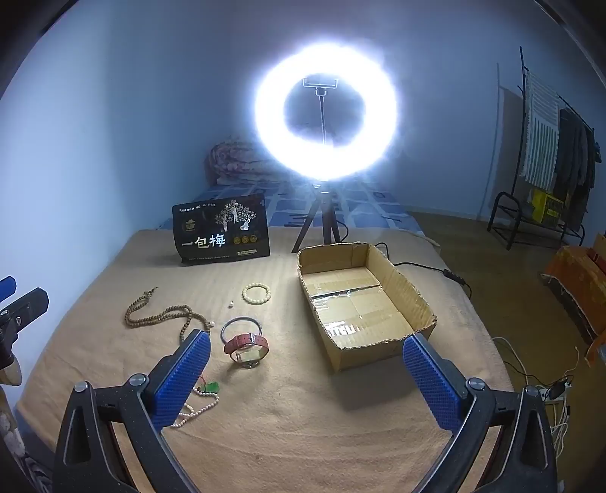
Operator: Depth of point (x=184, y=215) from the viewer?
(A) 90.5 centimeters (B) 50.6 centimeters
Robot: B
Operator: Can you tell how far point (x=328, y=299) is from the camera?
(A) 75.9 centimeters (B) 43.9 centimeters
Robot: B
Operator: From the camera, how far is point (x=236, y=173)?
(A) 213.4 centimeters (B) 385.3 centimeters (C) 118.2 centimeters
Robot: C
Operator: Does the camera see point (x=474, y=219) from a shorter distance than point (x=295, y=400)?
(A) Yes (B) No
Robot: B
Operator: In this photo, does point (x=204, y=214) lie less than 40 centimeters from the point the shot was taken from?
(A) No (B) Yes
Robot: A
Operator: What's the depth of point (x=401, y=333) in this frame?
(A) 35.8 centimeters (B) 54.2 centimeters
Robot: A
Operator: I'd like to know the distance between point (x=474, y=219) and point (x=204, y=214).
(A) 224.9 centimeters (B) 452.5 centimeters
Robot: A
